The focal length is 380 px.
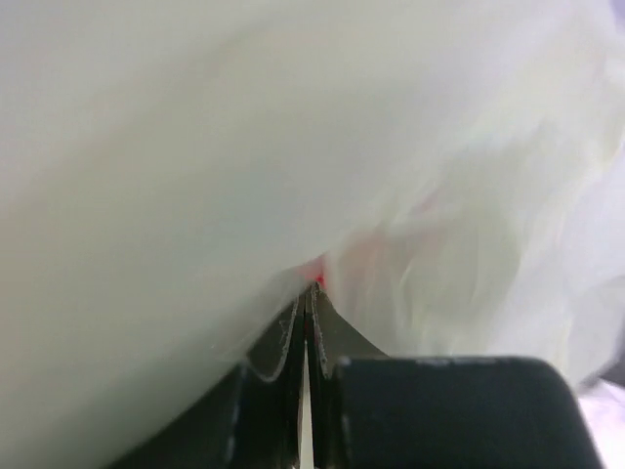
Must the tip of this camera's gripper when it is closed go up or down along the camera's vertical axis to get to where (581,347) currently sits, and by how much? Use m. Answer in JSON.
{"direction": "down", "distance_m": 0.069}

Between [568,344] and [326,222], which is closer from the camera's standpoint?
[326,222]

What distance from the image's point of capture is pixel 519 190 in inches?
10.63

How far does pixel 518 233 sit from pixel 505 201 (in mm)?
24

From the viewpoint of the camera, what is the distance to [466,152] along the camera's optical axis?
0.26 m

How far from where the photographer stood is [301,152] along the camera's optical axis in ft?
0.77

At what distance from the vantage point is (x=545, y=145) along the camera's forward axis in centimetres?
28.1

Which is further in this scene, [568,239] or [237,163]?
[568,239]

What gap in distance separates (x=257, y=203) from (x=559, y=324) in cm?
24.9

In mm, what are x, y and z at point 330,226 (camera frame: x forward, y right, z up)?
(243, 12, 6)

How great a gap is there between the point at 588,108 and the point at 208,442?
0.37 m

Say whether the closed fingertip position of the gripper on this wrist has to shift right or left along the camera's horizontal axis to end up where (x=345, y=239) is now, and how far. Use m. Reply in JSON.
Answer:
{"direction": "right", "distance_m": 0.024}

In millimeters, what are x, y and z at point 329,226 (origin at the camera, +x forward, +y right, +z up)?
(243, 12, 6)

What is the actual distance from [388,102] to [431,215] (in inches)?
3.14

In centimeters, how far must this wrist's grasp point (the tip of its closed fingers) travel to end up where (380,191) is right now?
12.1

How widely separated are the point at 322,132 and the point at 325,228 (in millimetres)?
60

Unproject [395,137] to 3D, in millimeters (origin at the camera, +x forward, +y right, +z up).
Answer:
(250, 55, 64)

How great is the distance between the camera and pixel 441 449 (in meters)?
0.03

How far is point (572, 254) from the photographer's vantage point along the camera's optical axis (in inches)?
11.58

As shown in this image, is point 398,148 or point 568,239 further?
point 568,239

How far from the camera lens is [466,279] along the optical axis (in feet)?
0.84

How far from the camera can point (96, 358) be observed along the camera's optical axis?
206mm

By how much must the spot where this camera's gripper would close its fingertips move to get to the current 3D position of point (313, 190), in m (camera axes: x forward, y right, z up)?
(0.090, 0.004, 0.049)

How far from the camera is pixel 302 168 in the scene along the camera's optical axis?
0.24 m

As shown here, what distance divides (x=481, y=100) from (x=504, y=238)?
0.325 feet
